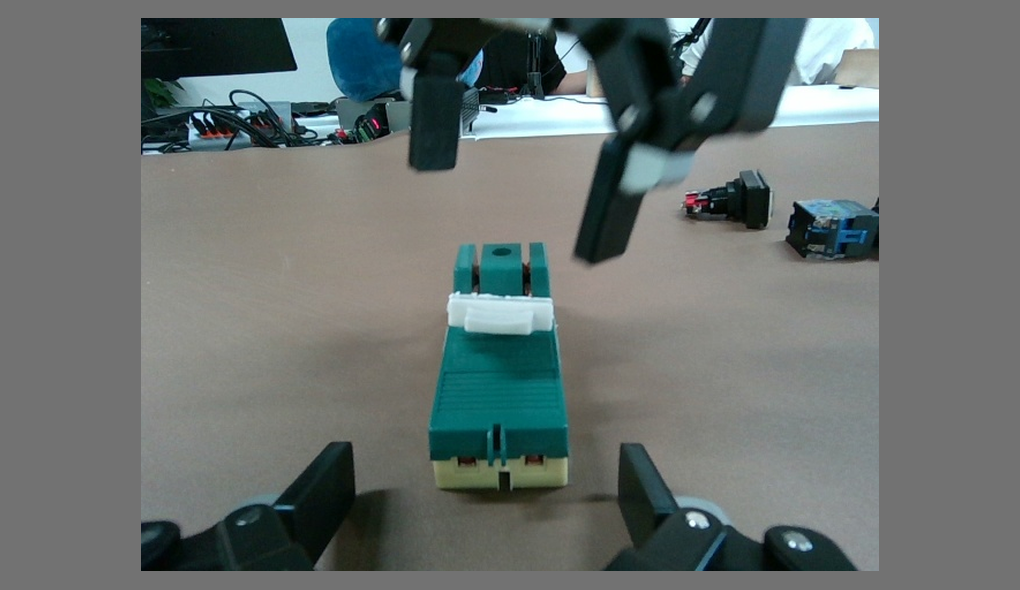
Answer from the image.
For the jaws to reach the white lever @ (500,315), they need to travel 6 mm right, 58 mm up and 4 mm back.
